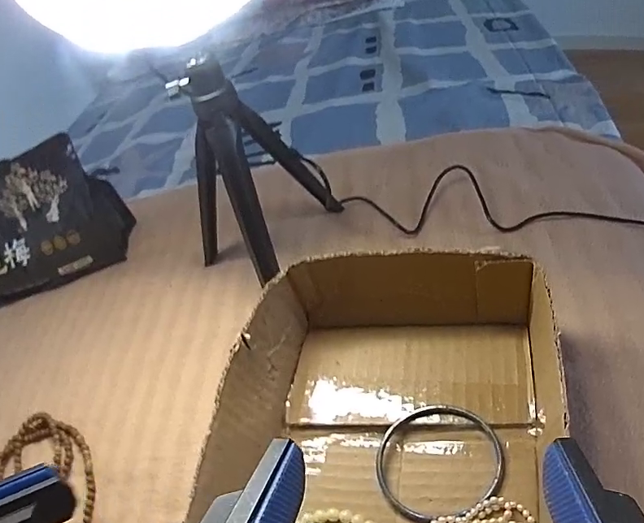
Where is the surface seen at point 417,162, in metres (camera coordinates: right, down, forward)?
(0.091, -0.098, 0.481)

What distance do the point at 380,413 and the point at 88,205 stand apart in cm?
36.0

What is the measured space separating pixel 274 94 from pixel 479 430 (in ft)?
2.080

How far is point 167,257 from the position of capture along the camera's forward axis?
1.613 ft

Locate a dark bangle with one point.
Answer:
(380,460)

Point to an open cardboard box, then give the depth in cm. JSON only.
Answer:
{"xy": [254, 365], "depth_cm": 29.5}

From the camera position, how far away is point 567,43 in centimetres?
137.4

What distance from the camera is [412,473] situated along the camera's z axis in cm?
25.9

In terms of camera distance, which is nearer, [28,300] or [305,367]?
[305,367]

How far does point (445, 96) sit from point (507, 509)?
0.520 meters

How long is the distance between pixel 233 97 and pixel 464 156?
0.792 feet

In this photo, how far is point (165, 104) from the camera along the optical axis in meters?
0.868

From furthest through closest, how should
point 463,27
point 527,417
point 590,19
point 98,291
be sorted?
point 590,19 → point 463,27 → point 98,291 → point 527,417

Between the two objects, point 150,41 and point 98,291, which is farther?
point 98,291

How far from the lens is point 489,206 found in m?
0.410

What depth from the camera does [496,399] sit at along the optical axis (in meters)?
0.274

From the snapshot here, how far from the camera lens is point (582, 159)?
1.415 feet

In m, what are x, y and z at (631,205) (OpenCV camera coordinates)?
(0.267, -0.057, 0.377)

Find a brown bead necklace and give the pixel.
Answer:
[80,486]

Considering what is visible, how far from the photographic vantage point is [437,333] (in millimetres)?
323
